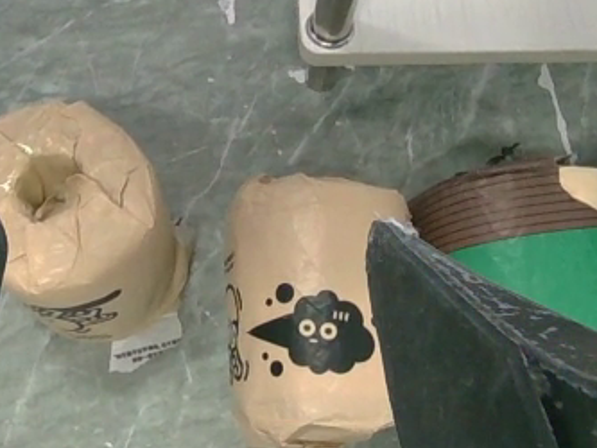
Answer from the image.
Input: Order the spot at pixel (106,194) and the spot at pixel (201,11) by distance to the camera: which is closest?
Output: the spot at pixel (106,194)
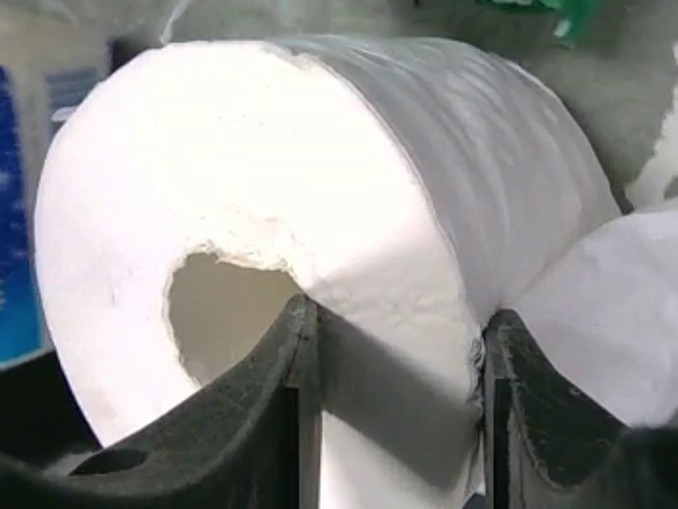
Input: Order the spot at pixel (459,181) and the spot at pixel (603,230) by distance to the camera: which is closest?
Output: the spot at pixel (459,181)
